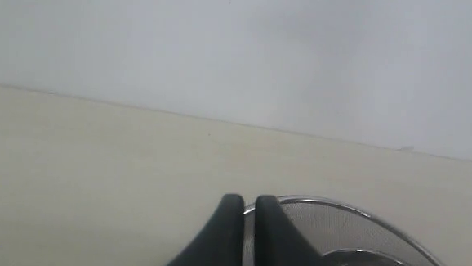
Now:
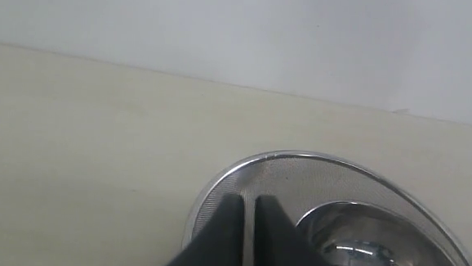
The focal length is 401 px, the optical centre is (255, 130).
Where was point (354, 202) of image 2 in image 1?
[360, 250]
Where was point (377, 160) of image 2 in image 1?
[382, 201]
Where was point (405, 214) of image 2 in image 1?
[412, 262]
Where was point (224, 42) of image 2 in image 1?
[229, 84]
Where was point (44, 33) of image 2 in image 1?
[54, 77]
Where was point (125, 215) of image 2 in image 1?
[129, 262]
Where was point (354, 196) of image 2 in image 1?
[360, 244]
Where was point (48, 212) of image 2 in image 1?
[52, 259]
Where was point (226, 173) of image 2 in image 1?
hidden
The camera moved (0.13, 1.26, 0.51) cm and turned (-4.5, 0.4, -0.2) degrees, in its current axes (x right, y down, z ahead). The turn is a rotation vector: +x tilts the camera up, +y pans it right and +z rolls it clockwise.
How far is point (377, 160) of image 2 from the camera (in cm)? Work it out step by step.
In image 1: (382, 201)
Lens distortion: small
With the camera's turn undone = (382, 201) rotated by (4.5, -0.4, 0.2) degrees = (377, 169)
Parallax in y = 169 - 160 = 9 px, too small to triangulate
Depth by eye ~ 53.3 cm
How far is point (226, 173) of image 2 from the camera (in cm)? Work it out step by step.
In image 1: hidden, so can't triangulate
Depth by eye ~ 33.0 cm
